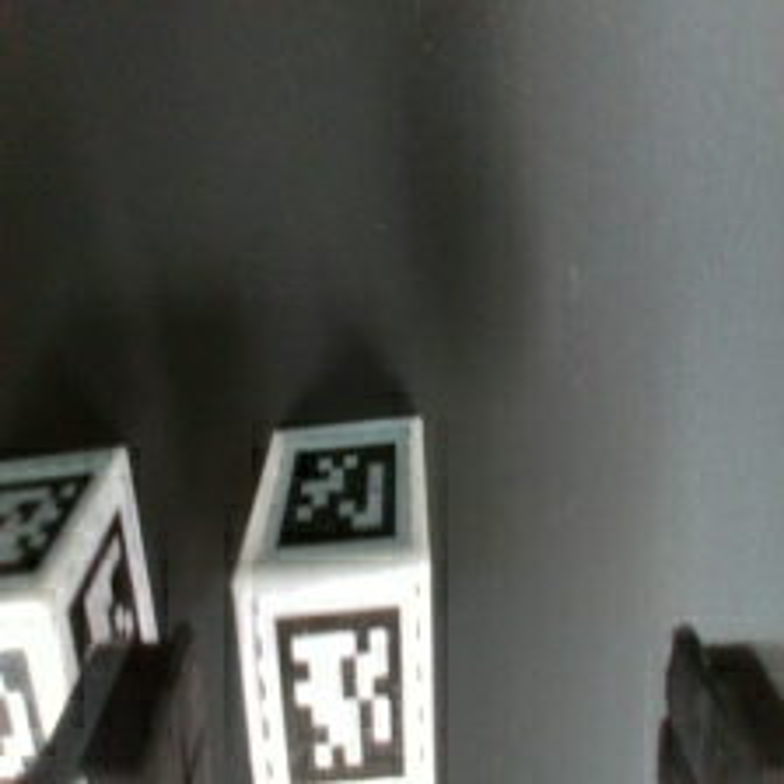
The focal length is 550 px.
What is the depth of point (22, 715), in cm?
9.1
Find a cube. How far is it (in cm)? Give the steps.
Pixel: (330, 586)
Edge pixels: (236, 607), (429, 599)
Size in the image = sqrt((429 - 236)^2 + (607 - 599)^2) = 193 px
Physical size ≈ 3.0 cm
Distance from the camera = focal length * physical size / size in the image = 550 * 3.0 / 193 = 8.5 cm
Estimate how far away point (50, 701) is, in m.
0.091
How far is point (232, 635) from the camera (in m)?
0.125
